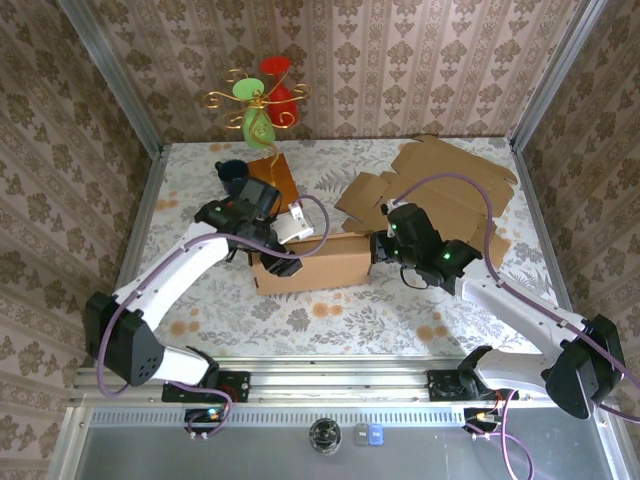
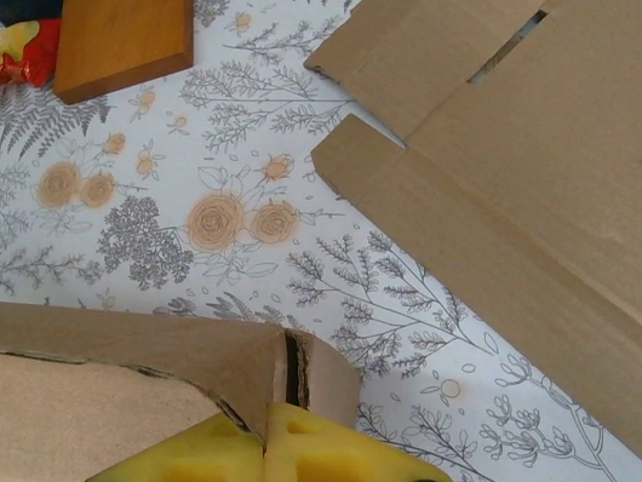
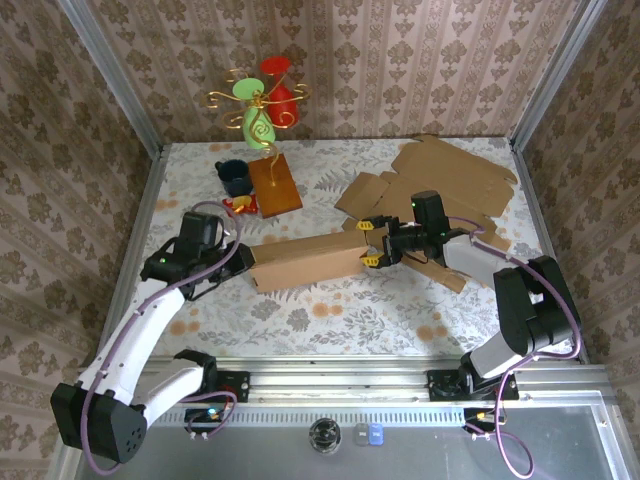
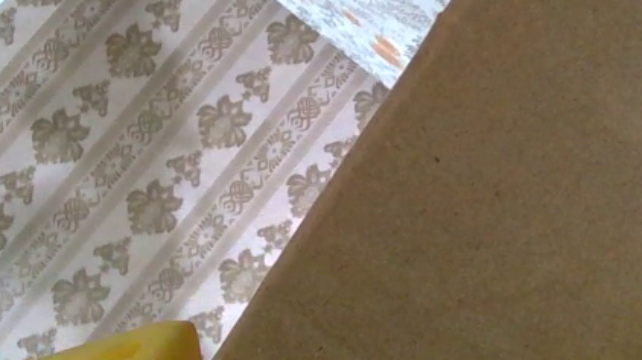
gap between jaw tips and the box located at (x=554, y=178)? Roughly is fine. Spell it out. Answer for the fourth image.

Four centimetres

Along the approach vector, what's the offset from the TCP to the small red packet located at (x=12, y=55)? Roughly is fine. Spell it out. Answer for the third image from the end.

Thirty-six centimetres

